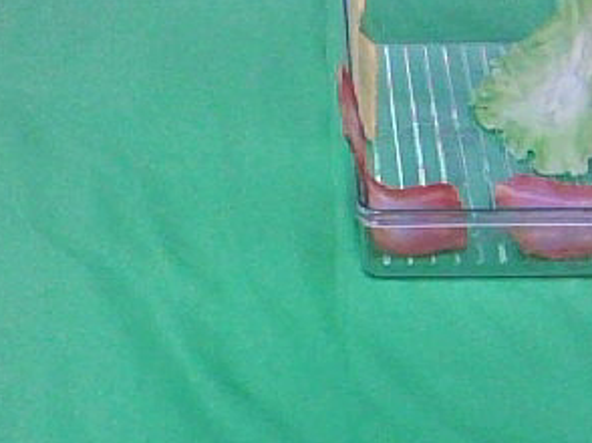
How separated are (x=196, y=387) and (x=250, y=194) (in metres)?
0.116

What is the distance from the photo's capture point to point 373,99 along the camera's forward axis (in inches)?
19.10

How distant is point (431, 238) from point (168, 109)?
17.1 cm

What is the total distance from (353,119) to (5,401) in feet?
0.639

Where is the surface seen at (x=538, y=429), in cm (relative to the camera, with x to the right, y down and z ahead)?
(10.0, 8.6, 40.8)

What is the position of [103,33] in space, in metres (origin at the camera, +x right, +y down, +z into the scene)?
(-0.111, -0.109, 0.581)

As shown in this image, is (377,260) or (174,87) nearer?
(377,260)

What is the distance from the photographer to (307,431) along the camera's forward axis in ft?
1.330

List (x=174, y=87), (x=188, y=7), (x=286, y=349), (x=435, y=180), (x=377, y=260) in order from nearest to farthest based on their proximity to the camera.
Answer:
(x=286, y=349) → (x=377, y=260) → (x=435, y=180) → (x=174, y=87) → (x=188, y=7)

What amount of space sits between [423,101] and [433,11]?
70 millimetres

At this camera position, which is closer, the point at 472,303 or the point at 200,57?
the point at 472,303

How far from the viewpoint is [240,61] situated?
22.28 inches

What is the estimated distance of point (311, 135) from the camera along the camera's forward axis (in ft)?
1.722

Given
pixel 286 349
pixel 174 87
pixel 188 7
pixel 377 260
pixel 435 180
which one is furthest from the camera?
pixel 188 7

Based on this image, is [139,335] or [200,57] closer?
[139,335]

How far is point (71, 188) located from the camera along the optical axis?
0.497 m

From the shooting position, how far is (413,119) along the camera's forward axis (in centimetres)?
53.4

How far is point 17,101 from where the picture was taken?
21.28 inches

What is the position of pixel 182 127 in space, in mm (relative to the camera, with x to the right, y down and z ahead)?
(-60, -49, 528)

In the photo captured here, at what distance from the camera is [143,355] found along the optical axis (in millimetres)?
430

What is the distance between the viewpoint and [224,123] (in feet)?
1.739

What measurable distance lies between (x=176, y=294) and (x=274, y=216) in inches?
2.61

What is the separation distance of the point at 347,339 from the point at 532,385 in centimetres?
8.2
